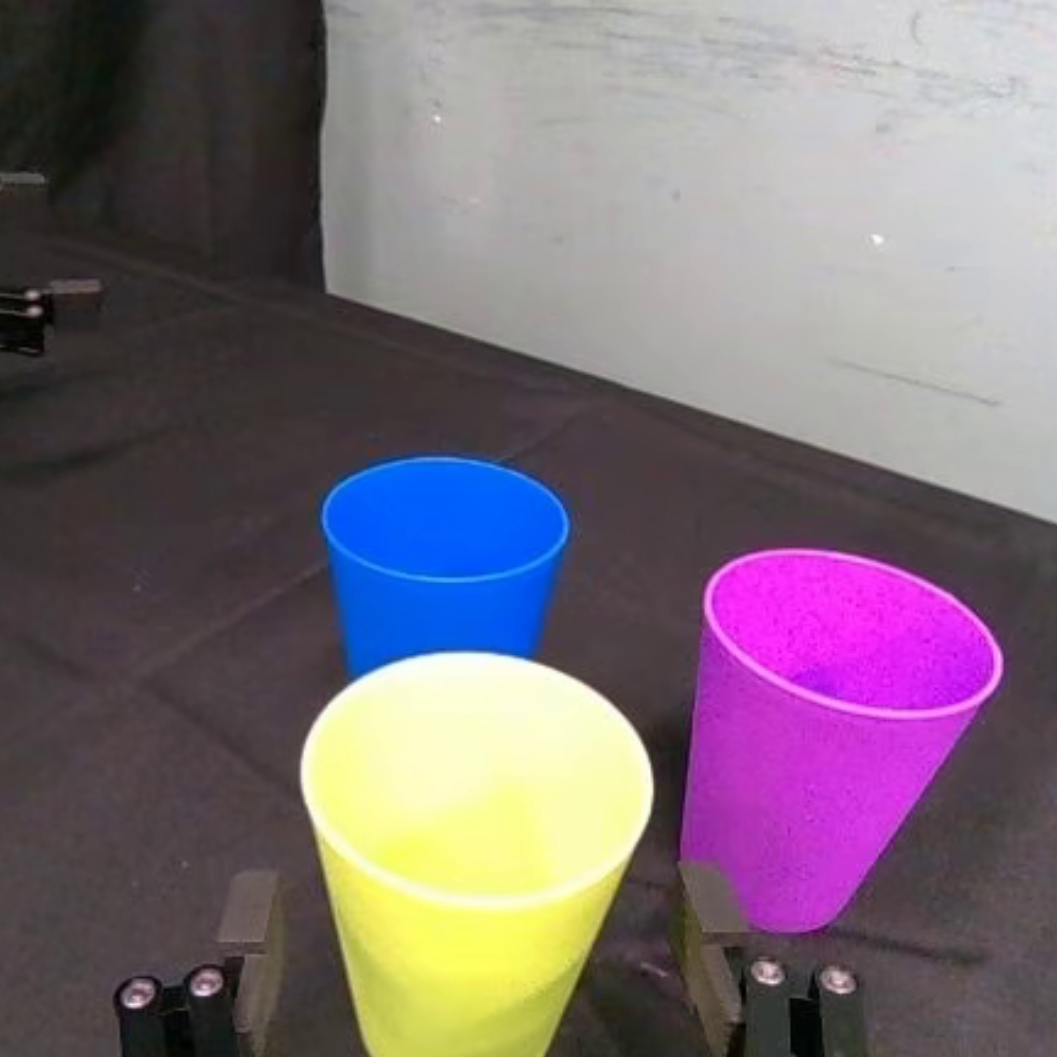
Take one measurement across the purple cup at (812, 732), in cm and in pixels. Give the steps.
Real size ≈ 5.5 cm
Endpoints: (700, 655), (914, 802)
Apparent size = √((914 − 700)² + (802 − 655)²) = 260 px
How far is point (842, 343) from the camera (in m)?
0.697
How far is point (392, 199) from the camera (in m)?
0.923
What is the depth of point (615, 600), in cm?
36.4
